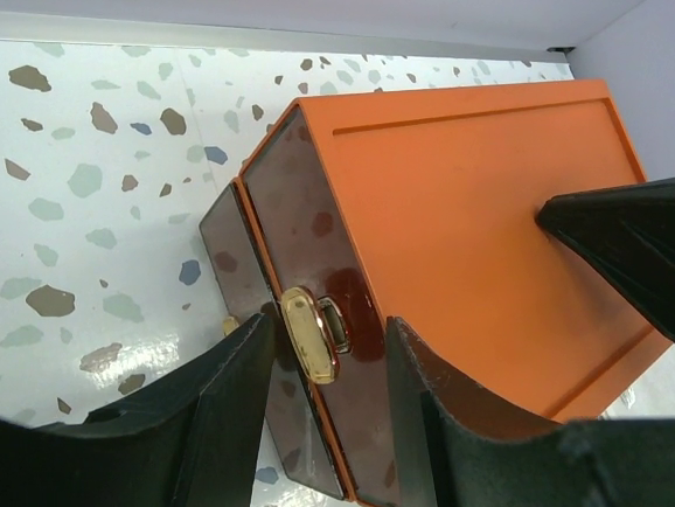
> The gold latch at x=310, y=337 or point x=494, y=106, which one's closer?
gold latch at x=310, y=337
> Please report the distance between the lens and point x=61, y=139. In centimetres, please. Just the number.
25.8
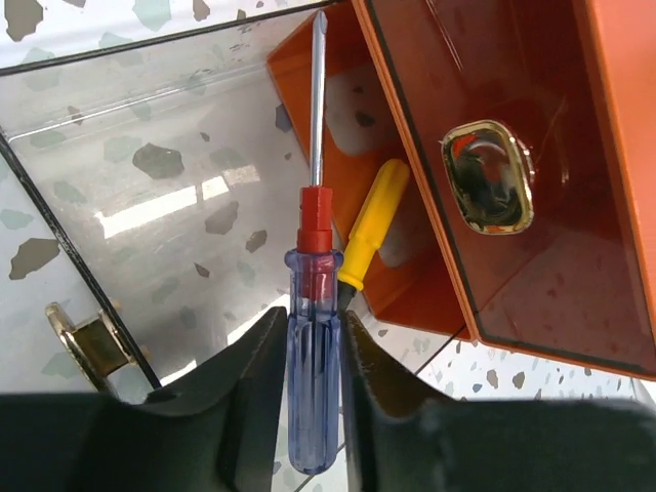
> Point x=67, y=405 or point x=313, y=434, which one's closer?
point x=67, y=405
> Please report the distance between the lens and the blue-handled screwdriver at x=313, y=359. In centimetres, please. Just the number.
12.9
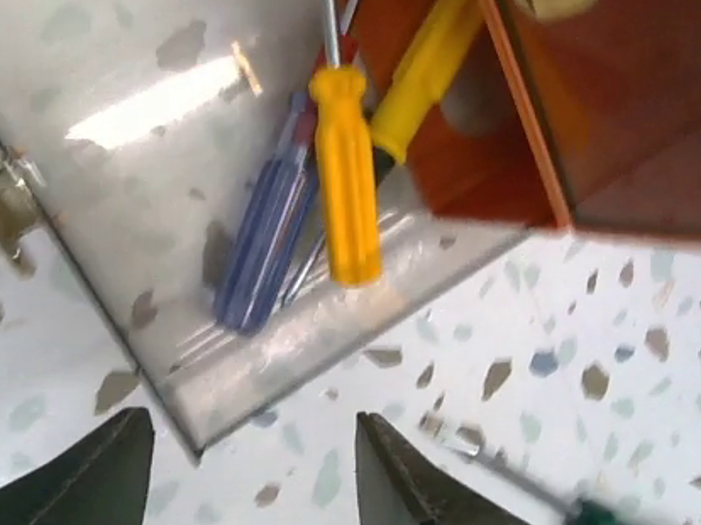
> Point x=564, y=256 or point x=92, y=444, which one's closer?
point x=92, y=444
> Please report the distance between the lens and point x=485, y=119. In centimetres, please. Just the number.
26.6
